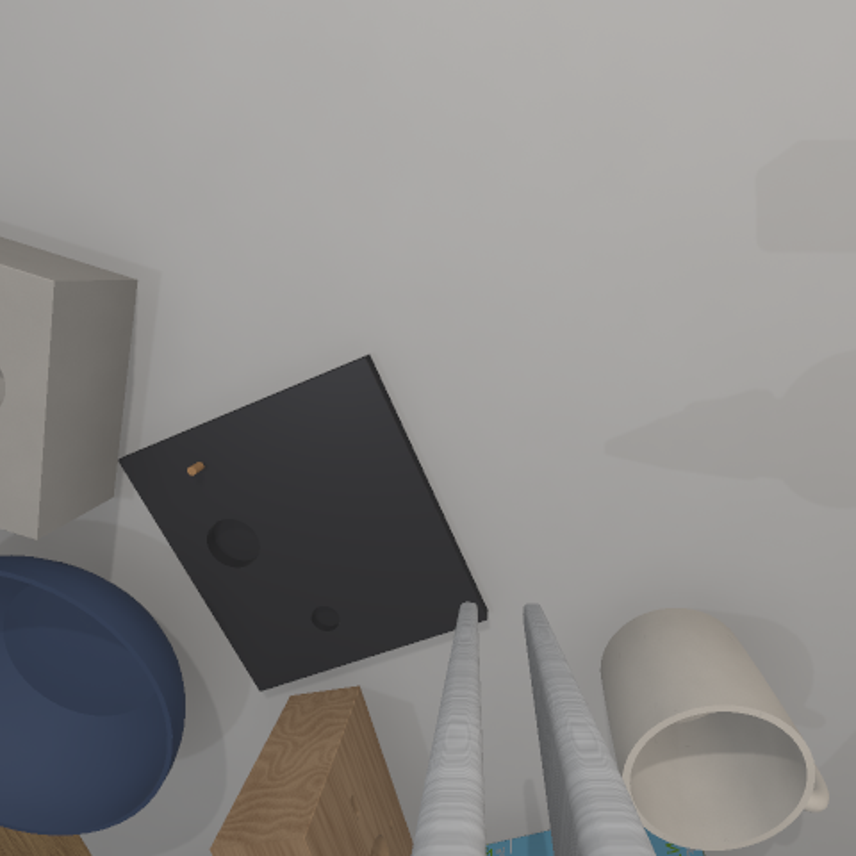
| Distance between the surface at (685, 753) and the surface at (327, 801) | 193 mm |
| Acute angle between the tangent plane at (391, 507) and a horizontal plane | 0° |
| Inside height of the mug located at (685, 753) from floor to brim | 69 mm |
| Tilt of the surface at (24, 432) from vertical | 90° |
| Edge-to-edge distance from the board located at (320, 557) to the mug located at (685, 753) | 71 mm |
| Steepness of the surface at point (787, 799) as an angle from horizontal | 89° |
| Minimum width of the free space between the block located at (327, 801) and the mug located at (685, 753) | 142 mm |
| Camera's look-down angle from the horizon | 72° |
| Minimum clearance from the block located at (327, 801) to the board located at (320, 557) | 15 mm |
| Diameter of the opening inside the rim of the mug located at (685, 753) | 77 mm |
